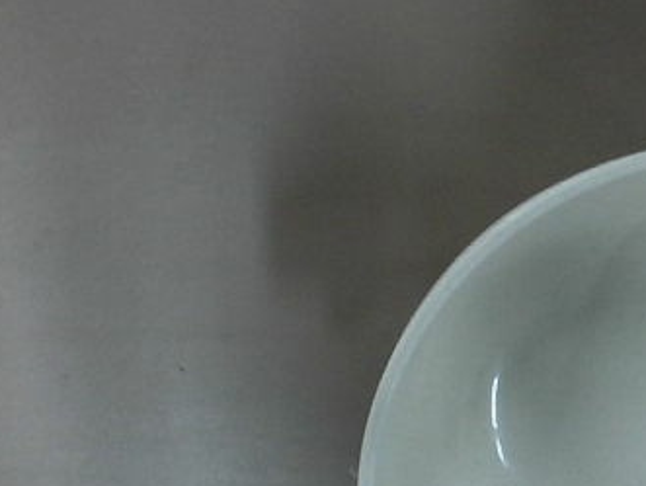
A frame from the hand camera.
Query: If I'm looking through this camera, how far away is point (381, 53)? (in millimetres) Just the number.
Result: 230
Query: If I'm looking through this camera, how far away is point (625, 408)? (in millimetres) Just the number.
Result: 247
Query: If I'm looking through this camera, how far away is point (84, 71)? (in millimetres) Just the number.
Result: 236
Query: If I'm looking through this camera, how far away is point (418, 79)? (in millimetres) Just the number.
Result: 230
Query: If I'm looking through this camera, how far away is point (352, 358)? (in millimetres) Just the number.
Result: 248
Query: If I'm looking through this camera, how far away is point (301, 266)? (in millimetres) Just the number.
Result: 243
